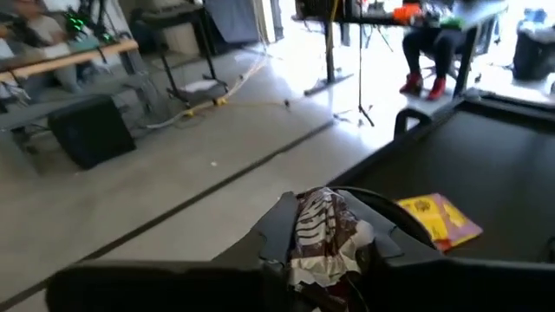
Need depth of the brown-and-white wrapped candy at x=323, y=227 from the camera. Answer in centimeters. 8.3 centimeters
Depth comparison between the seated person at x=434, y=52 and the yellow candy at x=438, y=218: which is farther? the seated person
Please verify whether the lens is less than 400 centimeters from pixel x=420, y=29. yes
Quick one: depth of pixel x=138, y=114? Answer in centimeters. 313.4 centimeters
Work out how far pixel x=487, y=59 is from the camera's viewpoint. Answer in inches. 95.0 inches
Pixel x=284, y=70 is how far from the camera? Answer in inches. 144.6 inches
